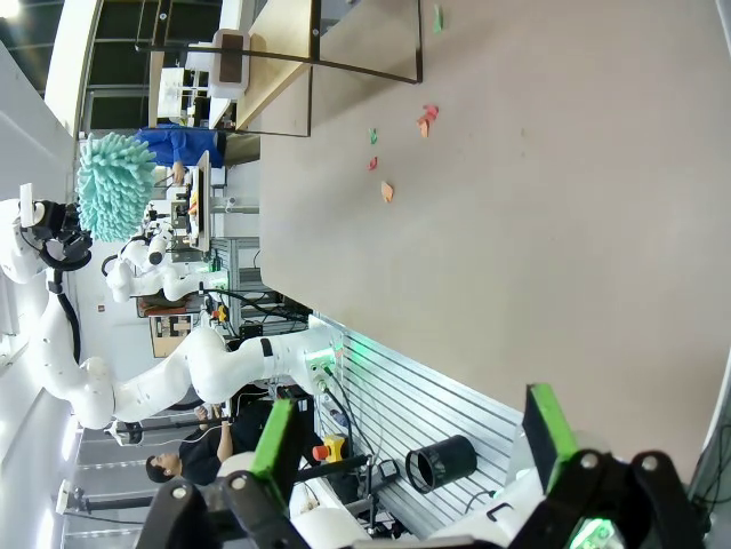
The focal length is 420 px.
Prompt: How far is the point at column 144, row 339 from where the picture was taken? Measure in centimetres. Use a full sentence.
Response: The point at column 144, row 339 sits 574.3 centimetres from the camera.

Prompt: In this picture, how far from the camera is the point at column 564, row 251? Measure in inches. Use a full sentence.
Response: Relative to the camera, the point at column 564, row 251 sits at a depth of 13.8 inches.

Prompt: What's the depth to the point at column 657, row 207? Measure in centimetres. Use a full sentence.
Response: Along the camera's viewing axis, the point at column 657, row 207 is 26.3 centimetres out.

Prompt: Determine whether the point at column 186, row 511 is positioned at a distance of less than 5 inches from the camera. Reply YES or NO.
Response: YES.

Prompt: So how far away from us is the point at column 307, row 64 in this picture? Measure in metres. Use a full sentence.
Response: The range from the camera to the point at column 307, row 64 is 0.455 metres.

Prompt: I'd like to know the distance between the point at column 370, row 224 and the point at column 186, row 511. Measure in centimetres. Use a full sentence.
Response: The Euclidean distance from the point at column 370, row 224 to the point at column 186, row 511 measures 59.4 centimetres.

